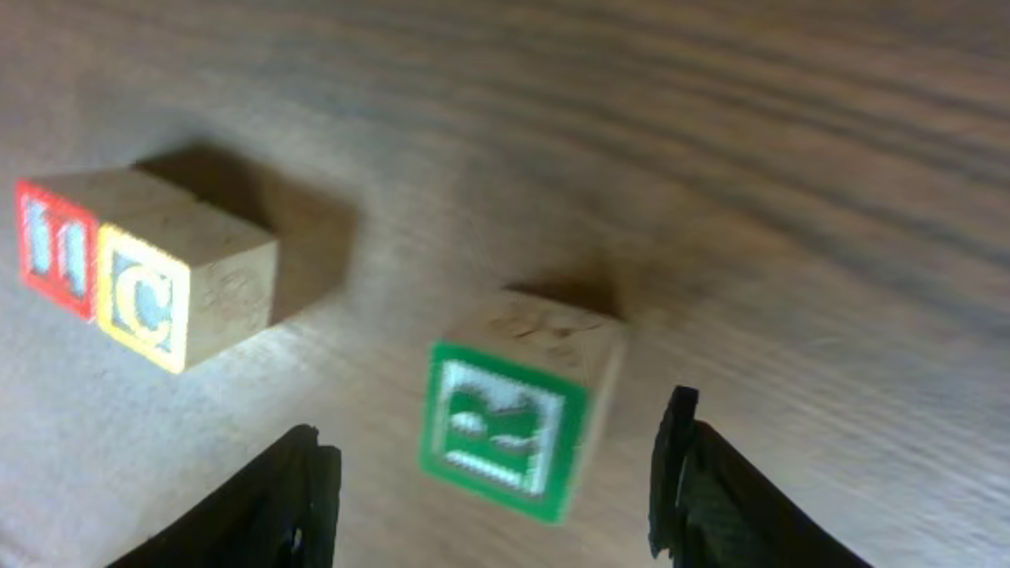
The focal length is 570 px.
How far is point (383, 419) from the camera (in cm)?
15.3
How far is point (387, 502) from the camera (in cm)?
16.0
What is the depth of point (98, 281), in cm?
13.9
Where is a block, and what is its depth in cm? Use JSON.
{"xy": [526, 361], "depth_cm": 9.8}
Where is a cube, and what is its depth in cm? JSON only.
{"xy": [65, 202], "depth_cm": 13.7}
